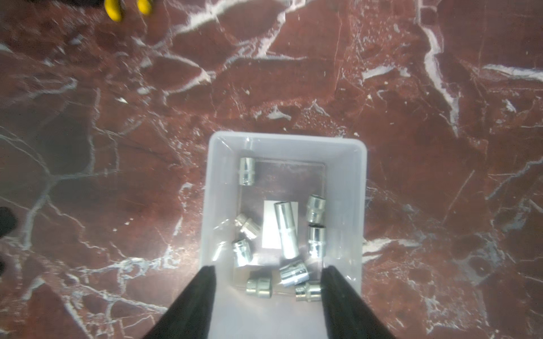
The long chrome socket @ (283,207) is at a depth of 199 mm.
The straight-line distance between the gripper tips and the box @ (302,166) is 124 mm.
Lining my fingers up with the long chrome socket @ (283,207) takes a sideways move of 17 mm to the right.
